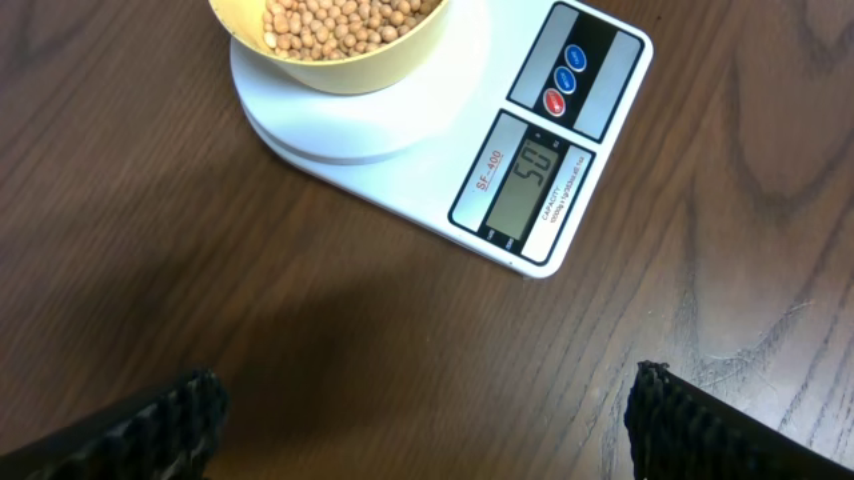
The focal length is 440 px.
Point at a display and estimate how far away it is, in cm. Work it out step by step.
Position in the image: (531, 168)
Edges: (502, 231), (544, 147)
Apparent span = √((544 - 502)² + (231 - 147)²) = 94 px
Physical span ≈ 5.0 cm
Distance from the camera = focal length · physical span / apparent span = 440 · 5.0 / 94 = 23.4 cm
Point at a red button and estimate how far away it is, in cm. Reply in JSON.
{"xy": [553, 99], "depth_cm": 23.0}
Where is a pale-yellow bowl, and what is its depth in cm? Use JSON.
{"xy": [363, 74], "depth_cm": 19.3}
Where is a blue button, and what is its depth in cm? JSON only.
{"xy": [577, 59], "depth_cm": 23.4}
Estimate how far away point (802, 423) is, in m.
0.20
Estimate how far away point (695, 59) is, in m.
0.25
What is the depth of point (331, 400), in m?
0.23
